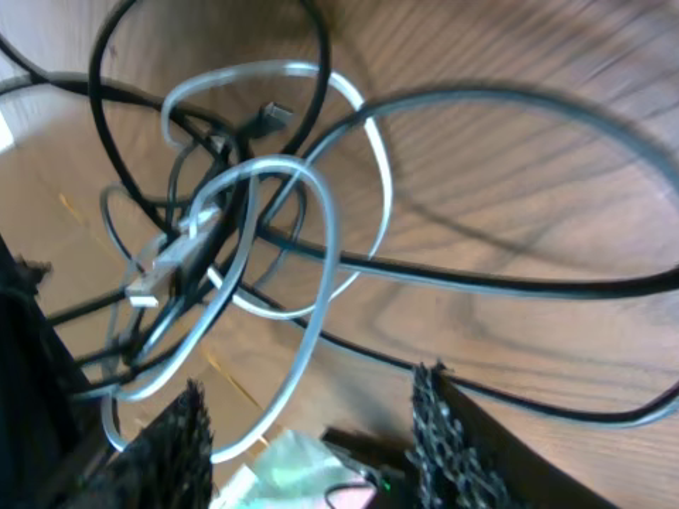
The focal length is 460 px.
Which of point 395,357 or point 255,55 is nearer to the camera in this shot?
point 255,55

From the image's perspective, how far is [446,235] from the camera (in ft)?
0.689

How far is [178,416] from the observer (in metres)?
0.080

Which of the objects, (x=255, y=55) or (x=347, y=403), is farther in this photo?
(x=347, y=403)

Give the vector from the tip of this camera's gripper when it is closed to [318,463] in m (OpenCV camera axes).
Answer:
(-0.038, 0.428, 0.921)

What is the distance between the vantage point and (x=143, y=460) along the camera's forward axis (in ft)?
0.210

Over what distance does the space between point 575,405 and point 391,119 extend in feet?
0.545

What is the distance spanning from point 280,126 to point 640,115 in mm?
153

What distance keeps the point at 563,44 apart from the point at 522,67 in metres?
0.013

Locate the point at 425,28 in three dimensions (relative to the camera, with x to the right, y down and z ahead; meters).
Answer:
(0.027, -0.072, 0.148)

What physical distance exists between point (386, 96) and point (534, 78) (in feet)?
0.183

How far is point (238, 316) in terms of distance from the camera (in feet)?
1.836

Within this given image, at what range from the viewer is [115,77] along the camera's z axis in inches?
12.75

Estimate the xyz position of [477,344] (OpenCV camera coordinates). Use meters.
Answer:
(0.073, 0.048, 0.254)

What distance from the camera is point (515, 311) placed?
21.5 cm

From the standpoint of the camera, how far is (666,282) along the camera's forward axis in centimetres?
15.6

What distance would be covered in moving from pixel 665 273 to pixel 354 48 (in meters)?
0.129

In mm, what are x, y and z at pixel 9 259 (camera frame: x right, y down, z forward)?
(-104, 2, 135)

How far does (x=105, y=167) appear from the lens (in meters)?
0.513

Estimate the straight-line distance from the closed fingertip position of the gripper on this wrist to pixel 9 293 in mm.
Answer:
101

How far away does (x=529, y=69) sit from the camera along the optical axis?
5.40 inches

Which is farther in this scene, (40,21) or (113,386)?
(40,21)

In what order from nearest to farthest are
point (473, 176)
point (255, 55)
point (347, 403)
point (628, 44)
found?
1. point (628, 44)
2. point (473, 176)
3. point (255, 55)
4. point (347, 403)

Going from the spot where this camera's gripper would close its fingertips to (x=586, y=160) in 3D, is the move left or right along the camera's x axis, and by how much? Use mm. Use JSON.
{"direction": "right", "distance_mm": 84}

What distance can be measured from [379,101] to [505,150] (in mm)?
51

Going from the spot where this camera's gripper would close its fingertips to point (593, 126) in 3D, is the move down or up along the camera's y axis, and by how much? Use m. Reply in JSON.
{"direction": "up", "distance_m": 0.071}

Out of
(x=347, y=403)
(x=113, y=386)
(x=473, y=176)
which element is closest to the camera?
(x=113, y=386)
